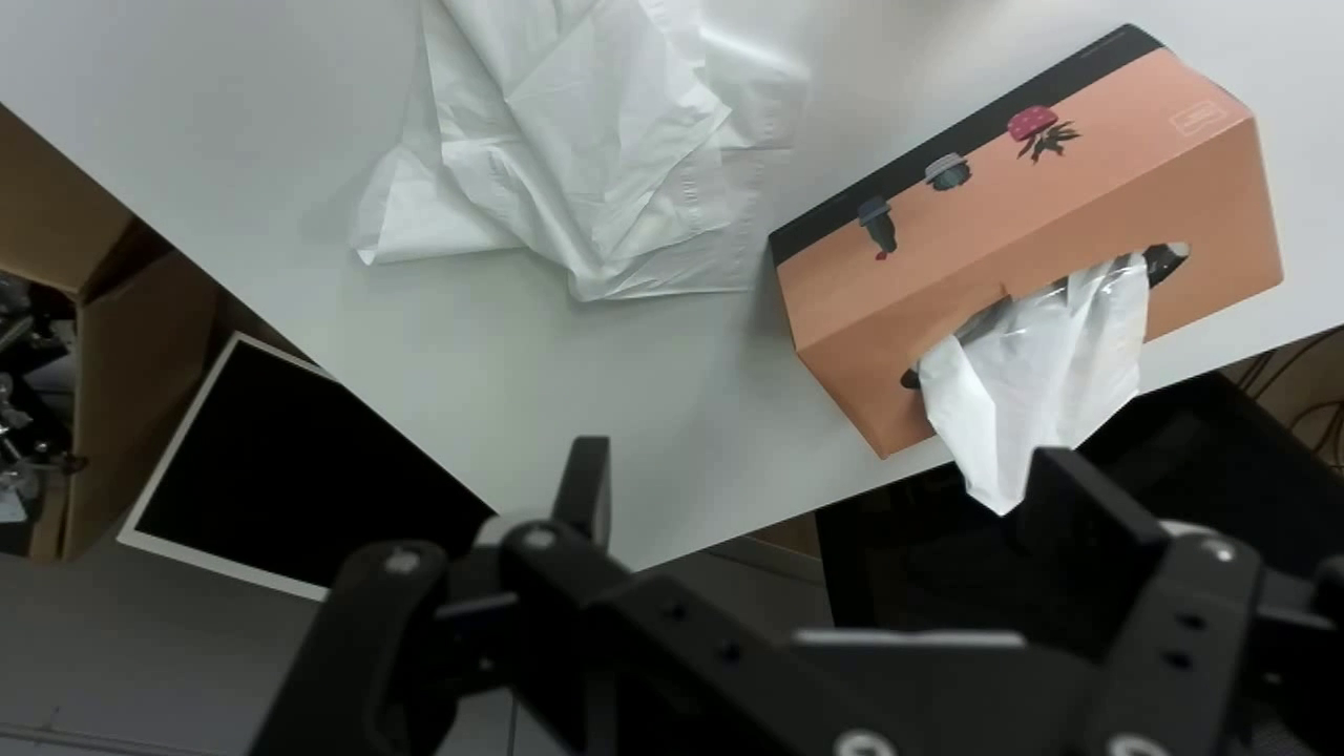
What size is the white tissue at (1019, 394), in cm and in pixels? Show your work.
Actual size ≈ 13.1 cm
Edges: (946, 447), (1148, 302)
Apparent size = √((1148 - 946)² + (447 - 302)²) = 249 px
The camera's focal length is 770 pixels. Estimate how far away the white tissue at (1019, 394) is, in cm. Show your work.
Depth = focal length × actual size / apparent size = 770 × 13.1 / 249 = 40.5 cm
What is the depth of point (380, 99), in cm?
45.0
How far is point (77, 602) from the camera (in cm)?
112.8
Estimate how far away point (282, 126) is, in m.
0.459
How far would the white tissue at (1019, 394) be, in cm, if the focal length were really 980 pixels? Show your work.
Depth = focal length × actual size / apparent size = 980 × 13.1 / 249 = 51.6 cm
